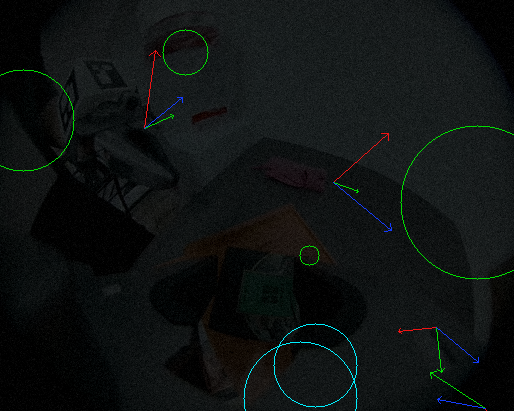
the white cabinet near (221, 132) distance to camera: 29.3cm
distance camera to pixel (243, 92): 37.8cm
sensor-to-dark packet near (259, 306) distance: 8.1cm
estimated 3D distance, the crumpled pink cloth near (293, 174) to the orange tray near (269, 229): 18.8cm
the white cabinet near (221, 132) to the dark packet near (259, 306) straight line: 35.2cm
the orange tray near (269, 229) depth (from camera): 13.1cm
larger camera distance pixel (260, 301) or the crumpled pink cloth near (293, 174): the crumpled pink cloth near (293, 174)
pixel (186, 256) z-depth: 11.0cm
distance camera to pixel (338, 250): 17.7cm
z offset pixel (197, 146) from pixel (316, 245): 13.5cm
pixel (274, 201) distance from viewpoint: 25.1cm
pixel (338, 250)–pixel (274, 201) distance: 15.3cm
